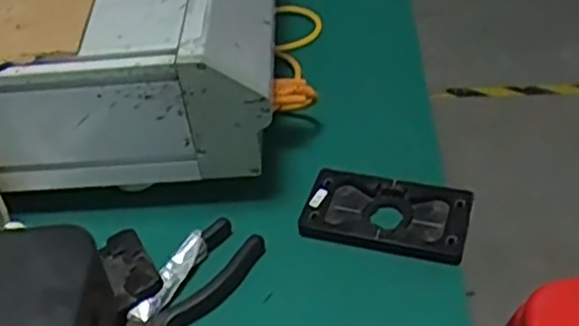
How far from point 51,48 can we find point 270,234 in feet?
0.714

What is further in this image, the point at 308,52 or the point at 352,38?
the point at 308,52

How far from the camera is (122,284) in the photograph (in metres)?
0.527

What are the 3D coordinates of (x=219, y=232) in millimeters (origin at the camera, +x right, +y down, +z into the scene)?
(-56, 56, 573)

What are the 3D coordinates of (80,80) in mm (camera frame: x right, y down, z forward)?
(-153, -60, 524)

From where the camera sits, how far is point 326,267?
0.551m

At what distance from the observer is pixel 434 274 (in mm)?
536

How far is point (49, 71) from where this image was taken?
1.708 feet

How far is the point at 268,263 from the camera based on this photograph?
0.553 m

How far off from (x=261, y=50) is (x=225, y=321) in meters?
0.212

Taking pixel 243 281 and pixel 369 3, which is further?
pixel 369 3

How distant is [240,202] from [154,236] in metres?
0.077

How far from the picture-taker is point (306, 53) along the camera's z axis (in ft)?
3.419

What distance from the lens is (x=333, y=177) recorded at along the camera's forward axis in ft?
1.997

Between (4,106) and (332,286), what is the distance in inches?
12.50

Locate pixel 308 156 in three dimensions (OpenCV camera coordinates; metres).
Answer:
(0.017, -0.006, 0.628)

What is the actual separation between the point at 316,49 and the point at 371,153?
17.6 centimetres

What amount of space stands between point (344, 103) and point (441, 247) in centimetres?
53.0

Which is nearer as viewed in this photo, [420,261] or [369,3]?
[420,261]

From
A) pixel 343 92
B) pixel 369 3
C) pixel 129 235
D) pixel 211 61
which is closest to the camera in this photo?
pixel 211 61

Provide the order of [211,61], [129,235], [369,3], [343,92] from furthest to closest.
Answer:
[343,92], [369,3], [129,235], [211,61]

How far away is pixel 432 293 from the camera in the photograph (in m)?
0.534

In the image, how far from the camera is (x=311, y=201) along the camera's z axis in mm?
584
